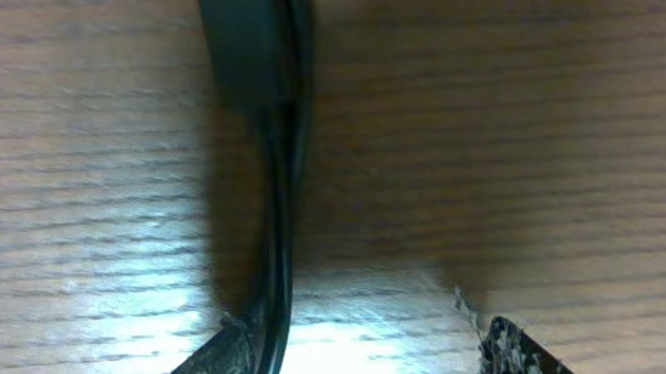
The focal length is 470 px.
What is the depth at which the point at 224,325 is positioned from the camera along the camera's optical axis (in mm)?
104

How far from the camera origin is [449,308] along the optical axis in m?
0.10

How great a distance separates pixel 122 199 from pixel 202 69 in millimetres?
31

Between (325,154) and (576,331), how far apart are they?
0.242 feet

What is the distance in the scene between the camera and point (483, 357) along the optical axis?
106 millimetres

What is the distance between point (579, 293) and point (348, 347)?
2.19 inches

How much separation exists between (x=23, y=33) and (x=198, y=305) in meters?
0.06

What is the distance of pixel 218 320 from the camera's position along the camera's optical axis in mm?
103

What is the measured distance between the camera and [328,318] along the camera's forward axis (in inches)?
4.11

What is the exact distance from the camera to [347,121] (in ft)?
0.31

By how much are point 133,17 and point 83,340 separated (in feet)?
0.23

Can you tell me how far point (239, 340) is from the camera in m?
0.09

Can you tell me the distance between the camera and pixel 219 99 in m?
0.09

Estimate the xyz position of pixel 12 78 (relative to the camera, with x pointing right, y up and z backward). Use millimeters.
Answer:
(-61, 21, -92)

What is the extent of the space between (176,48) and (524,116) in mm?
72

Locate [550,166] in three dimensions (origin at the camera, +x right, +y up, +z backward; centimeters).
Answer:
(4.8, 0.4, -9.9)

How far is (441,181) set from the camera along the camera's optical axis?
99 millimetres

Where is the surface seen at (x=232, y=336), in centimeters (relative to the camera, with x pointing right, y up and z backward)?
(-1.9, -2.9, -9.0)
